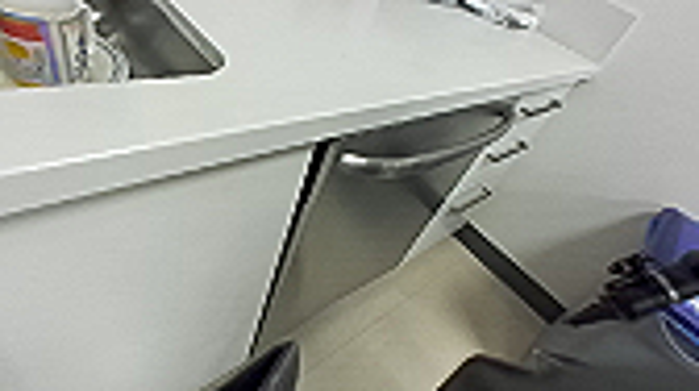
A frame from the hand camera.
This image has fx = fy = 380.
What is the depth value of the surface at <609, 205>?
1.28 meters
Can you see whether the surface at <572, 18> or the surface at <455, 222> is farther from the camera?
The surface at <455, 222>
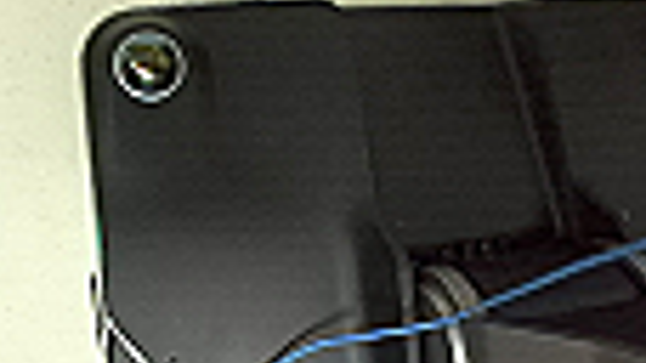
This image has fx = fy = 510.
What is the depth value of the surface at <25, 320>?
0.64 meters
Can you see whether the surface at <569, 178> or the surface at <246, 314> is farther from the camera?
The surface at <569, 178>
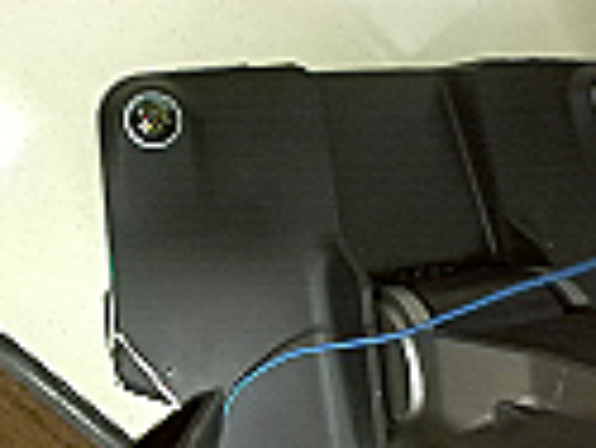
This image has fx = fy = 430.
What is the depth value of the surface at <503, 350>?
0.28 meters
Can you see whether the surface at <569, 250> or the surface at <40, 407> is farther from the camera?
The surface at <40, 407>
